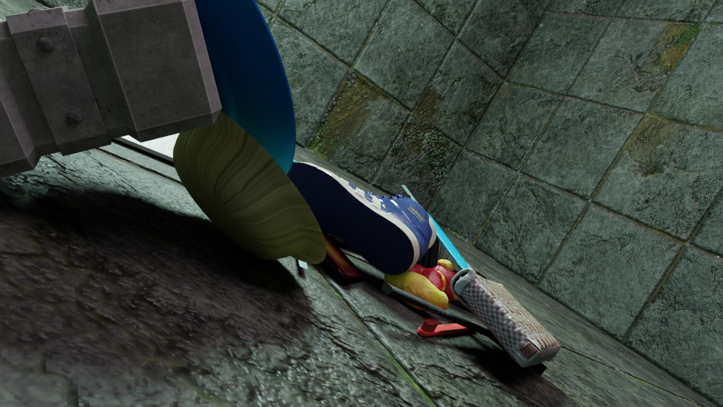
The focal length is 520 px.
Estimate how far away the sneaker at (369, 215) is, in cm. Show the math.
Opposite edges: (292, 163), (424, 254)
Actual span across the view ≈ 21.7 cm
Apparent span = √((424 − 292)² + (254 − 163)²) = 160 px
Distance from the camera = focal length × actual span ÷ apparent span = 520 × 21.7 ÷ 160 = 70.5 cm
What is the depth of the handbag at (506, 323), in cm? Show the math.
Opposite edges: (460, 270), (549, 360)
Actual span across the view ≈ 15.7 cm
Apparent span = √((549 − 460)² + (360 − 270)²) = 127 px
Distance from the camera = focal length × actual span ÷ apparent span = 520 × 15.7 ÷ 127 = 64.3 cm
